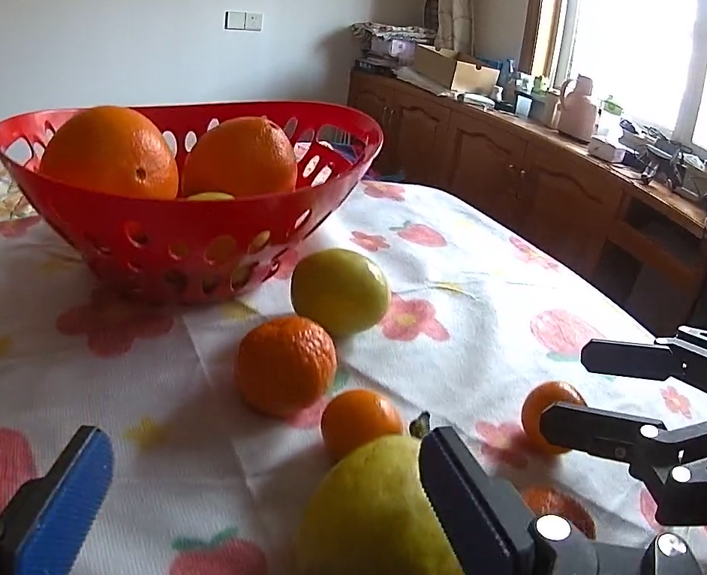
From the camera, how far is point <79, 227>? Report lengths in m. It's roughly 0.187 m from the lens.
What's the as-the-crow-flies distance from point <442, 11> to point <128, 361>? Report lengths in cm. Around 223.3 cm, point to point.
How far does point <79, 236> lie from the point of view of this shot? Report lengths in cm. 19.6 cm.
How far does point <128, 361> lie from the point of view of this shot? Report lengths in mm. Around 214 mm.
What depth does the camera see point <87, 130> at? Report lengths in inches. Close to 7.7 in.
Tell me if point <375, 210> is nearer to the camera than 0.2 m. no
